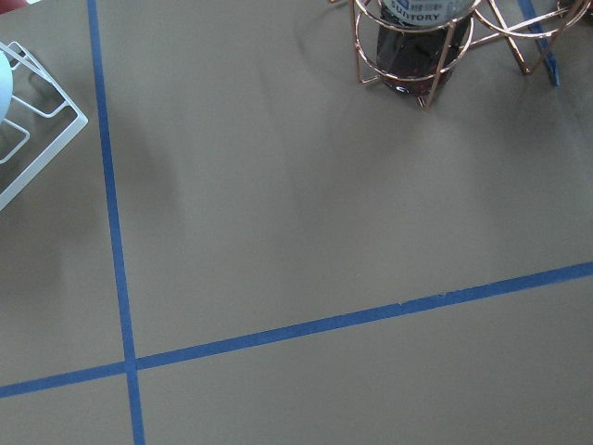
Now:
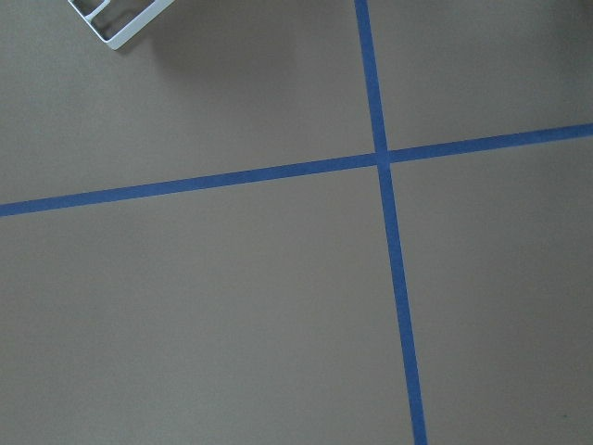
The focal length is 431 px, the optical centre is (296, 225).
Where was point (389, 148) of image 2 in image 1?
[137, 356]
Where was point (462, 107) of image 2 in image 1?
[198, 313]
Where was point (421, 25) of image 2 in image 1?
[162, 241]
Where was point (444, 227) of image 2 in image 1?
[184, 432]
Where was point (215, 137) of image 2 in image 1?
out of view
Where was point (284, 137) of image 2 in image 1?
[51, 350]
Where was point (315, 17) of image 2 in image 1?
[79, 241]
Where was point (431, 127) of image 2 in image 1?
[171, 334]
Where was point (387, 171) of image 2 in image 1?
[135, 378]
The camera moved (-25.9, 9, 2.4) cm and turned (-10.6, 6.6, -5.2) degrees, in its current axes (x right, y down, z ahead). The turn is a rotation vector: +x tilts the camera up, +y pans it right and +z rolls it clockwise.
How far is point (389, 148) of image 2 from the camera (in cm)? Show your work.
In image 1: (137, 356)
Lens distortion: small
Corrected for the turn = (137, 356) rotated by (10.6, -6.6, 5.2) degrees = (77, 260)
Disparity in x = 77 - 389 = -312 px
Pixels from centre = 77 - 296 = -219 px
Depth = (focal length · move right - pixels from centre · move ahead) / disparity = (431 · (-25.9) - (-219) · 2.4) / (-312) = (-11162.9 - (-525.6)) / (-312) = -10637.3 / (-312) = 34.1 cm
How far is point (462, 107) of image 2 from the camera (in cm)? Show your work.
In image 1: (198, 313)
Lens distortion: small
Corrected for the turn = (198, 313) rotated by (10.6, -6.6, 5.2) degrees = (142, 222)
Disparity in x = 142 - 462 = -320 px
Pixels from centre = 142 - 296 = -154 px
Depth = (focal length · move right - pixels from centre · move ahead) / disparity = (431 · (-25.9) - (-154) · 2.4) / (-320) = (-11162.9 - (-369.6)) / (-320) = -10793.3 / (-320) = 33.7 cm
